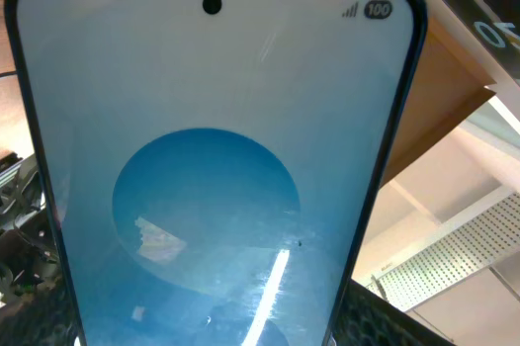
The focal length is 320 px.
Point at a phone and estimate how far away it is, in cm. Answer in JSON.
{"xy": [214, 105], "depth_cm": 6.8}
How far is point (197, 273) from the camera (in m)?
0.084
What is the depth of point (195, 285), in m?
0.085
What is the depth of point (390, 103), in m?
0.066
